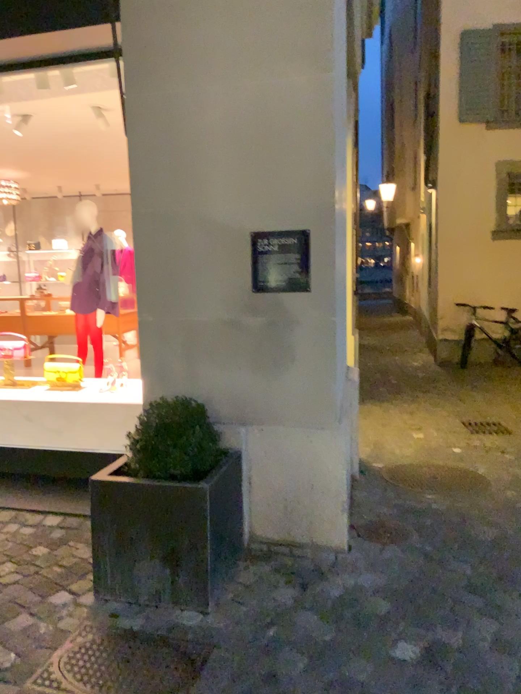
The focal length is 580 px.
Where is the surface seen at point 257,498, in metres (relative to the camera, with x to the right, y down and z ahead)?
(-0.01, 0.78, 2.80)

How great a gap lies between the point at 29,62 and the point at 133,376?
2061 millimetres

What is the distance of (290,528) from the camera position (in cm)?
280

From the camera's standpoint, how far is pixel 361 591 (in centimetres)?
236

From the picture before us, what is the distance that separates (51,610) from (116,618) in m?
0.28

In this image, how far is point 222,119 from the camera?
262cm

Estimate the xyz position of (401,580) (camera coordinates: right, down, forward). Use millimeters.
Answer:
(602, 1020, 2438)

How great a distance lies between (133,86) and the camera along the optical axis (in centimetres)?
270

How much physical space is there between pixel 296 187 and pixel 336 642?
1839mm

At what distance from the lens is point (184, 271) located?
2766mm

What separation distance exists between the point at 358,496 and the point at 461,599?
44.3 inches

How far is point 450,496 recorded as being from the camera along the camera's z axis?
3.43 meters

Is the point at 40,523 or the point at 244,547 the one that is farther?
the point at 40,523

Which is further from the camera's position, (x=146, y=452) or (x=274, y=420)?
(x=274, y=420)

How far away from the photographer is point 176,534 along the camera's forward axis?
225 cm

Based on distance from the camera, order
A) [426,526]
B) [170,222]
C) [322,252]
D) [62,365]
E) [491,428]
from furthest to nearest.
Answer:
[491,428] > [62,365] > [426,526] > [170,222] > [322,252]

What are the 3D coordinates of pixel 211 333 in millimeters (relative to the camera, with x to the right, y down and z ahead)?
(-230, -29, 2775)

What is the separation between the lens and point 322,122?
2.51 metres

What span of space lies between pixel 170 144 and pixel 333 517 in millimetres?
1922

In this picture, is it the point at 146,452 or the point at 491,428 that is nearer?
the point at 146,452

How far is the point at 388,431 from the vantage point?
493 cm

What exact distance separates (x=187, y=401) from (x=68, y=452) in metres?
1.53

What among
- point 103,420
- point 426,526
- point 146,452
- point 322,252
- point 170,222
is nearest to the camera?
point 146,452
